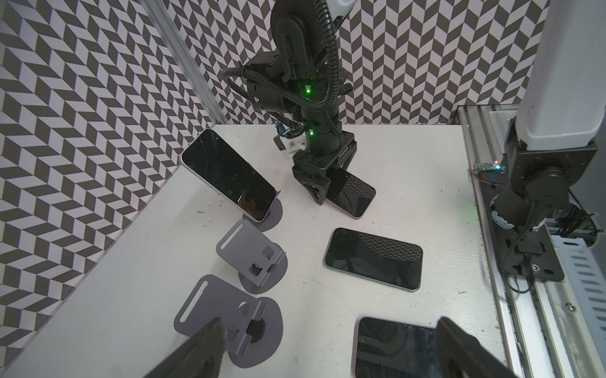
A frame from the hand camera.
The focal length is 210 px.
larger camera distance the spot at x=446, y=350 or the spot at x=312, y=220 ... the spot at x=312, y=220
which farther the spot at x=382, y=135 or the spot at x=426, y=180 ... the spot at x=382, y=135
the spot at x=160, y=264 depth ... 40.1 centimeters
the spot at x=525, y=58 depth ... 43.2 centimeters
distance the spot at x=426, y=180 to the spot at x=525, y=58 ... 31.6 centimeters
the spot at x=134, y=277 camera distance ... 39.4 centimeters
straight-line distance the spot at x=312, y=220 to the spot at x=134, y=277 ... 34.9 centimeters
